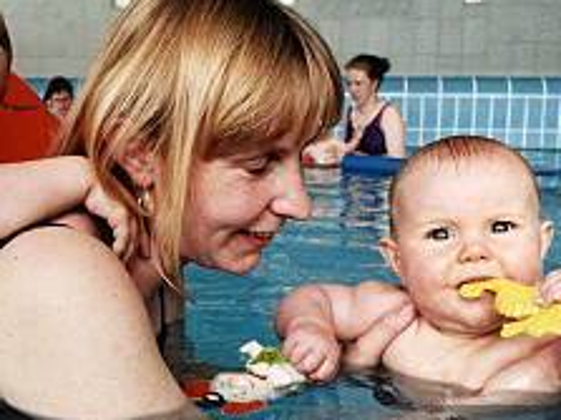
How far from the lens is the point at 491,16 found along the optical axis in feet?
38.8

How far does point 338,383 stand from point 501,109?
8.19 meters

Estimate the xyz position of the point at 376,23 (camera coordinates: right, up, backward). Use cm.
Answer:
(108, 215, -1186)

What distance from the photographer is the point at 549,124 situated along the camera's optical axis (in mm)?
9971

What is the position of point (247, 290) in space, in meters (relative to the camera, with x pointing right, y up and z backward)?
(-0.12, -0.29, -3.52)

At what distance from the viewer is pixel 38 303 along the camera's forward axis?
1230mm

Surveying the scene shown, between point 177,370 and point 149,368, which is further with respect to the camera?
point 177,370

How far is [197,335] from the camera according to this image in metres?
2.82

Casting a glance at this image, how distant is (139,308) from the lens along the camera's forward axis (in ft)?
4.12

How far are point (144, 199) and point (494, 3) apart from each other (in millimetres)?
10916

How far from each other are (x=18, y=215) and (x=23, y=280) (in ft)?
0.44

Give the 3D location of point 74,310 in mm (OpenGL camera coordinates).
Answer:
(-263, -127, -1212)

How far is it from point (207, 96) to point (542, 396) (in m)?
1.04

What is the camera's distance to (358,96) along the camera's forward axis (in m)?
7.35

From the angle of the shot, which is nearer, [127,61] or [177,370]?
[127,61]

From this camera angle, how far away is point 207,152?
1.40 meters

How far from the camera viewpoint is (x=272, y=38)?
4.67 feet

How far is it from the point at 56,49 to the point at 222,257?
432 inches

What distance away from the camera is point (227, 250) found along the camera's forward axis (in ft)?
5.05

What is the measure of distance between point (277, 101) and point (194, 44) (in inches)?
5.6
